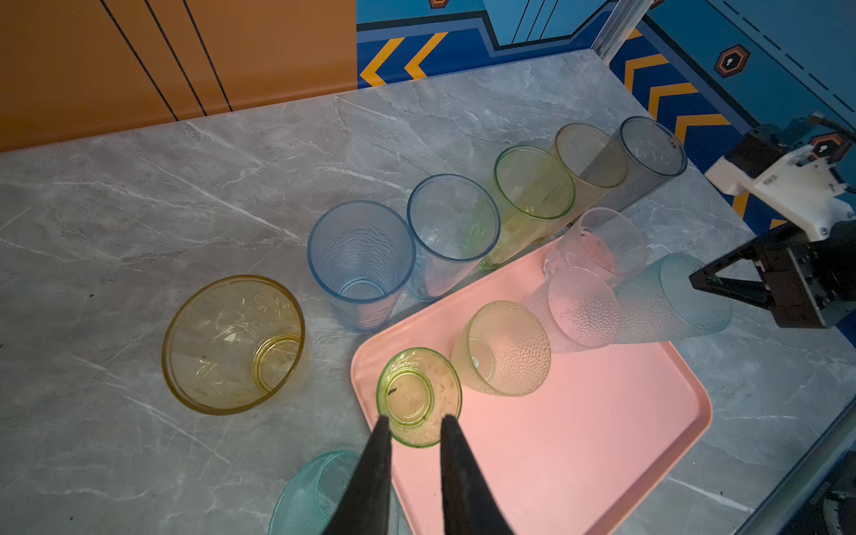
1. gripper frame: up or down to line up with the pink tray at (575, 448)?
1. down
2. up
1.
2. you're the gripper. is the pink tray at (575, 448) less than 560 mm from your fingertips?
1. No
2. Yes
2.
